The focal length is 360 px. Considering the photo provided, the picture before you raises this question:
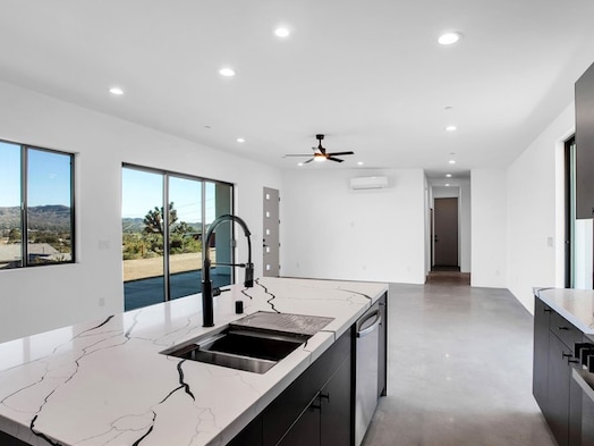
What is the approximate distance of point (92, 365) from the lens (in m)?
1.15

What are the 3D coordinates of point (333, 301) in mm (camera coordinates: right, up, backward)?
(219, -465, -2138)

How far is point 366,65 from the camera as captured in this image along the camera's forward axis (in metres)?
3.03

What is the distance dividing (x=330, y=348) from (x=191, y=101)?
3349mm

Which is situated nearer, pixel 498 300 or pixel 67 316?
pixel 67 316

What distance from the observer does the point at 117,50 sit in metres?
2.81

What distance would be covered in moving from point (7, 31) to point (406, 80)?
3134 mm

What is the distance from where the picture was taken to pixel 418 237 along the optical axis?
836cm

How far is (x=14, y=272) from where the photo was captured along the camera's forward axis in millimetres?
3602

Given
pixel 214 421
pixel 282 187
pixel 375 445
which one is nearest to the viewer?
pixel 214 421

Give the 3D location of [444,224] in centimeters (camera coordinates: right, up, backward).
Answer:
(474, -4, -1160)

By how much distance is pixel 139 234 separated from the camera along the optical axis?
514 centimetres

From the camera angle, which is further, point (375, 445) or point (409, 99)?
point (409, 99)

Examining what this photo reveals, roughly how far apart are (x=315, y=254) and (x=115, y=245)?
5297 mm

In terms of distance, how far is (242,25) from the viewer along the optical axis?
2.45 m

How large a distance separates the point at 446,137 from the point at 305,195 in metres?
4.22

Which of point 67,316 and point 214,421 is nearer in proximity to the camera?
point 214,421

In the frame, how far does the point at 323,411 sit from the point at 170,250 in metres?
4.60

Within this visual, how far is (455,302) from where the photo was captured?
632 centimetres

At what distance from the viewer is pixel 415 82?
3377 mm

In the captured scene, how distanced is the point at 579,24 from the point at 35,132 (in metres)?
4.81

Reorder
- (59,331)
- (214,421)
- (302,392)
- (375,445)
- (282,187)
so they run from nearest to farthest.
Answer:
(214,421) < (302,392) < (59,331) < (375,445) < (282,187)

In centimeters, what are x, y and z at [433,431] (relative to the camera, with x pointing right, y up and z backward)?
(90, -138, -237)
